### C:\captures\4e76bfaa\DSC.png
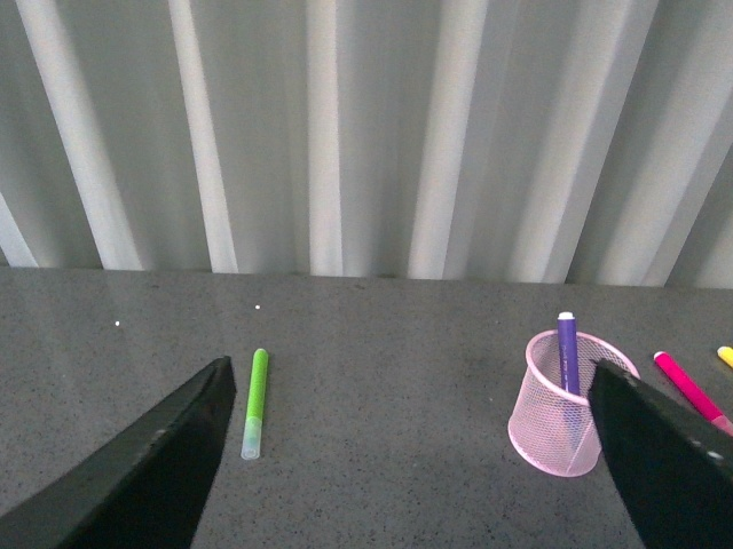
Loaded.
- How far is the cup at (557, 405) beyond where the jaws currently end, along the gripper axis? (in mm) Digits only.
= 185
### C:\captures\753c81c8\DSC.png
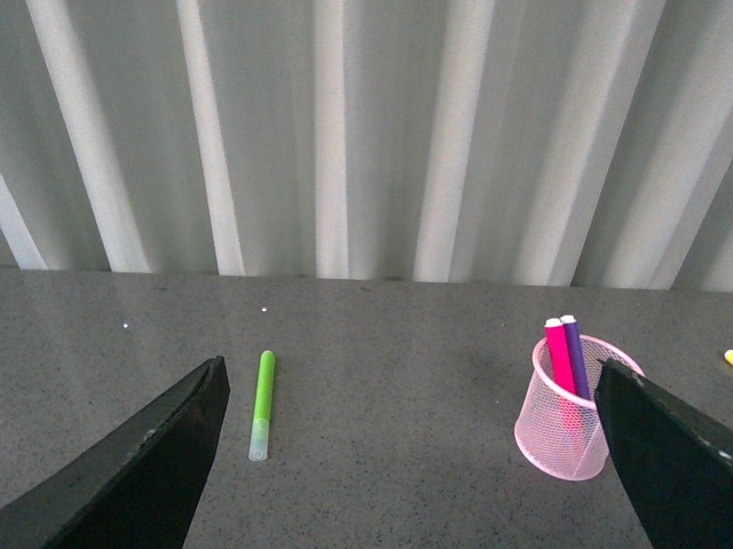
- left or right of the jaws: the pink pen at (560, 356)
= right
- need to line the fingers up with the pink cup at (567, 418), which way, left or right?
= right
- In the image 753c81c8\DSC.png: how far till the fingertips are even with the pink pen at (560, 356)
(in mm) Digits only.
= 219
